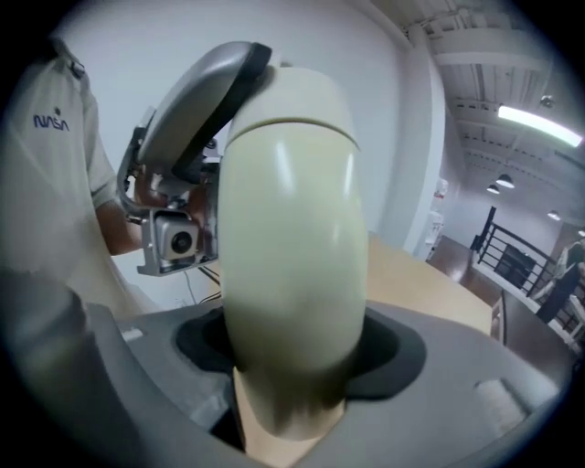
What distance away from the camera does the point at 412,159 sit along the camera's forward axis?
88.8cm

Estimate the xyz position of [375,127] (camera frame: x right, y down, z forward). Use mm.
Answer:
(542, -701, 742)

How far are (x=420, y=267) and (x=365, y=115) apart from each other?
95.0 centimetres

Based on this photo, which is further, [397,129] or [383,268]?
[397,129]

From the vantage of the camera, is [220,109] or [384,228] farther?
[384,228]

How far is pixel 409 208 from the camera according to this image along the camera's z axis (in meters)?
1.011

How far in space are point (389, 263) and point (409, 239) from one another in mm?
844

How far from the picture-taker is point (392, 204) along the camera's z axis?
1.149m

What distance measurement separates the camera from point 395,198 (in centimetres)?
111.5

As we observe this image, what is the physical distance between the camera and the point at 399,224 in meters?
1.120

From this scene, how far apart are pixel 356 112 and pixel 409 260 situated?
2.990 ft

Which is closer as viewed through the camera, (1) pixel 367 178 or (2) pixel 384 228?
(1) pixel 367 178

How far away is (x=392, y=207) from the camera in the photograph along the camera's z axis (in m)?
1.154

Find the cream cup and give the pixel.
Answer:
(292, 239)

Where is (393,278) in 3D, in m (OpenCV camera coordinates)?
(0.420, 0.208, 0.507)

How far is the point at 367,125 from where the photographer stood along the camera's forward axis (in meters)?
0.715

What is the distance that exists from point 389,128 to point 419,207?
2.314 ft

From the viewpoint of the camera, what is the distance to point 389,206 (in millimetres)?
1173
